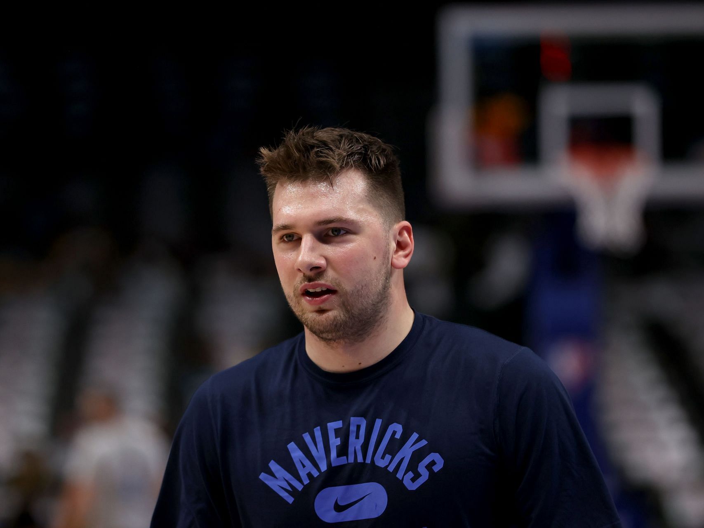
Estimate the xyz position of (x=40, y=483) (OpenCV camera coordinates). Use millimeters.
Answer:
(-2755, 1943, 15720)

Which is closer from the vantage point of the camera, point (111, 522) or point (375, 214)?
point (375, 214)

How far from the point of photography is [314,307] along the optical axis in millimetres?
4274

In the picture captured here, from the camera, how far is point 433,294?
2537cm

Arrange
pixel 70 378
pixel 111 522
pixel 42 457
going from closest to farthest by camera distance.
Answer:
pixel 111 522 < pixel 42 457 < pixel 70 378

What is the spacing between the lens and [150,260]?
27879 mm

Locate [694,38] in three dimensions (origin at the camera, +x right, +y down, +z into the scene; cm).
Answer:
(284, -186, 1469)

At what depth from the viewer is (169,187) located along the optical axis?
32521mm

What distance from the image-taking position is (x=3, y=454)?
66.0 feet

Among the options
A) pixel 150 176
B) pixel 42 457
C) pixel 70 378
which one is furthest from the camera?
pixel 150 176

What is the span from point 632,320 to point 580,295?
1163 centimetres

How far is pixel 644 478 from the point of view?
737 inches

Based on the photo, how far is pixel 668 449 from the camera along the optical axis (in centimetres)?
2102

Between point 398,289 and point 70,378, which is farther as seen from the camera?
point 70,378

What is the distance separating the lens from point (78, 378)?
23398 millimetres

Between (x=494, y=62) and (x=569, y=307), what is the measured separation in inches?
118

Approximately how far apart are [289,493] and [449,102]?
36.0 feet

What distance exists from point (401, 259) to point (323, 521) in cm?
78

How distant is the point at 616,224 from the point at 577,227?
3.09 feet

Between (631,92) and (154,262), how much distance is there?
14.1 m

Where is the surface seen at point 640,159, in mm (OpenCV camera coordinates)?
(2360, -851, 14494)

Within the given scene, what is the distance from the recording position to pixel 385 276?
4398 mm

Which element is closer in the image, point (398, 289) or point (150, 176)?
point (398, 289)
